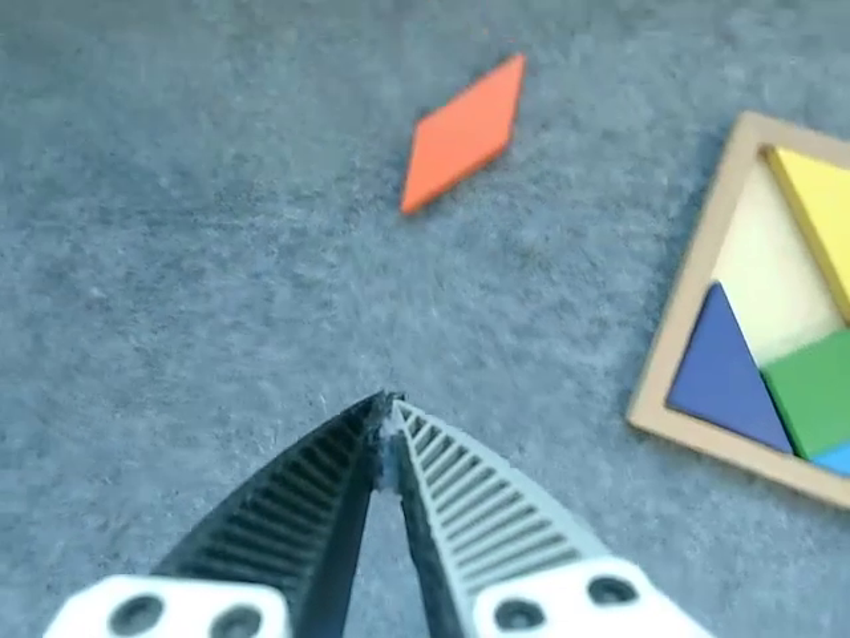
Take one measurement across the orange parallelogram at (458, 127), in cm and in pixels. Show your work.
Real span ~ 2.7 cm
Endpoints: (444, 107), (484, 164)
Span in the image = sqrt((484 - 444)**2 + (164 - 107)**2) = 70 px
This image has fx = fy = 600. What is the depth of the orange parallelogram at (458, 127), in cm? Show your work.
Depth = focal length * real span / span in the image = 600 * 2.7 / 70 = 23.1 cm
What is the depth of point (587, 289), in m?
0.233
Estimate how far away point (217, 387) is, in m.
0.250
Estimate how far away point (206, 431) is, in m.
0.250
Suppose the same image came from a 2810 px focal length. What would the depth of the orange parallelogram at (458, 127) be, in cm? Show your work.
Depth = focal length * real span / span in the image = 2810 * 2.7 / 70 = 108.4 cm
